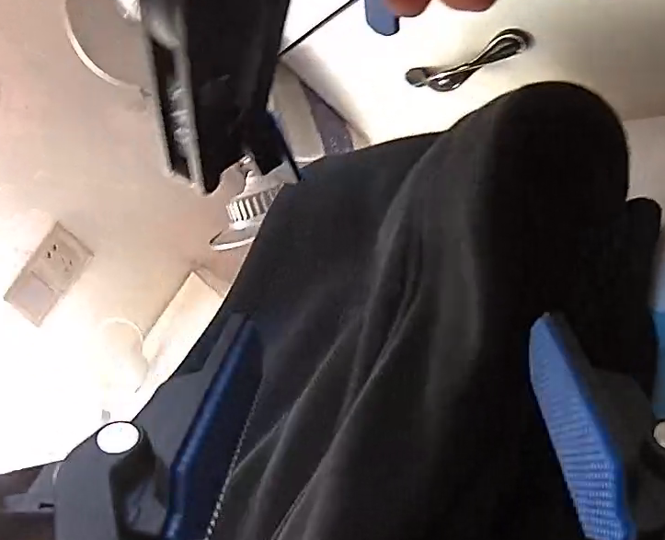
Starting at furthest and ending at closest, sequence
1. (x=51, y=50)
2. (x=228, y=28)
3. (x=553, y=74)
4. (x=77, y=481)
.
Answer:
(x=51, y=50)
(x=553, y=74)
(x=228, y=28)
(x=77, y=481)

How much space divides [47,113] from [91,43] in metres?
0.262

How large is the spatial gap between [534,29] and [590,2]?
4.3 centimetres

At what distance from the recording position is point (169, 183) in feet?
3.036

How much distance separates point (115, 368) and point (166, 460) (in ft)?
3.008

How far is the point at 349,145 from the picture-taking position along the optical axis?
0.498m

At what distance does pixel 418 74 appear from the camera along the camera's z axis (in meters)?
0.362

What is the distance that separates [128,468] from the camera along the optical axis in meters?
0.079

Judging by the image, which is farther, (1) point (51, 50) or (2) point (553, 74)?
(1) point (51, 50)

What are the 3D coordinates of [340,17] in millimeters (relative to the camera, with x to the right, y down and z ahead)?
(3, -173, 365)

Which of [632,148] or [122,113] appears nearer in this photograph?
[632,148]

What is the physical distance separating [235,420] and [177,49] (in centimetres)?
7.9

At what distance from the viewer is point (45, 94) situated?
828 mm

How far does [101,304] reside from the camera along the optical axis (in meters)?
0.904

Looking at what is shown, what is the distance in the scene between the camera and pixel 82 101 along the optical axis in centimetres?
85.3

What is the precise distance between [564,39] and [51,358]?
90.9 centimetres

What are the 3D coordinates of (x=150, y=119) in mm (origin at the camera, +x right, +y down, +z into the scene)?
(-311, -244, 899)

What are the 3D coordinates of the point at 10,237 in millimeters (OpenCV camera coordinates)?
(-538, -34, 837)

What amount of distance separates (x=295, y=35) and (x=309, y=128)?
87mm

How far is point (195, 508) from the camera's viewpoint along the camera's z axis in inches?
3.14

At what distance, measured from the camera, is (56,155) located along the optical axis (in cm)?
85.1

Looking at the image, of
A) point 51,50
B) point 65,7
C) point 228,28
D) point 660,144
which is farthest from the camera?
point 51,50

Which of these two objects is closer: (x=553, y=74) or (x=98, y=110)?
(x=553, y=74)
